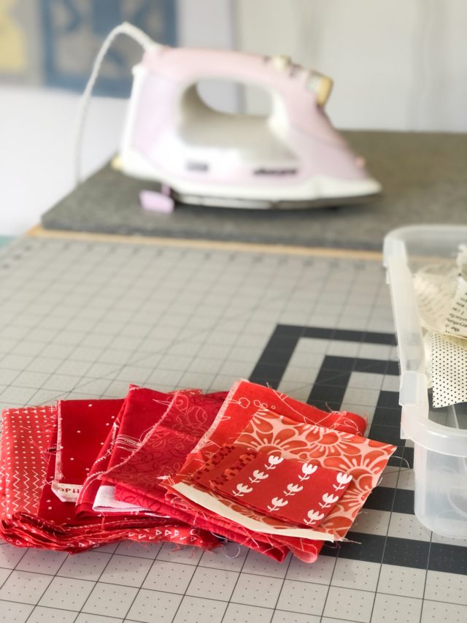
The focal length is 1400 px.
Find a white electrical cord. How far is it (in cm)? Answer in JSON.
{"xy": [93, 77], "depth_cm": 156.7}
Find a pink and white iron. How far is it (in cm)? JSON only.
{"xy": [236, 140], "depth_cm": 149.4}
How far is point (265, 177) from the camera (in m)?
1.488
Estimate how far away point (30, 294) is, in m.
1.368
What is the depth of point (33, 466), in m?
1.057
